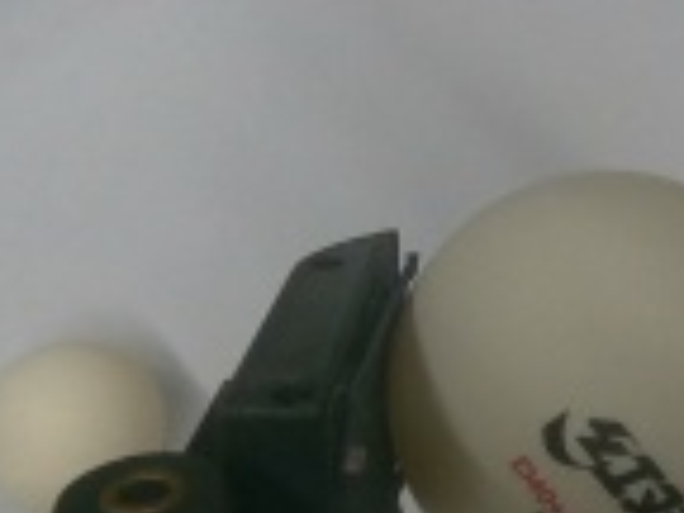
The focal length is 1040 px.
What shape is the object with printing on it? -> It is round, like a sphere.
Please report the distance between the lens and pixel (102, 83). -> Approximately 31.0 cm.
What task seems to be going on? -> The gripper seems to be picking up or holding a ping-pong ball.
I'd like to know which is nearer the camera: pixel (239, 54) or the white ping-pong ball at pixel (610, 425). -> The white ping-pong ball at pixel (610, 425), I think.
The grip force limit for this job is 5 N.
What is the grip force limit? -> The grip force limit is 5 N.
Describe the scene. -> Two off-white balls sit against a plain pale grey surface, one close up on the right and the other at the lower left. A dark gripper part reaches up between them, right beside the closer ball. The closer ball has black and red printing on it.
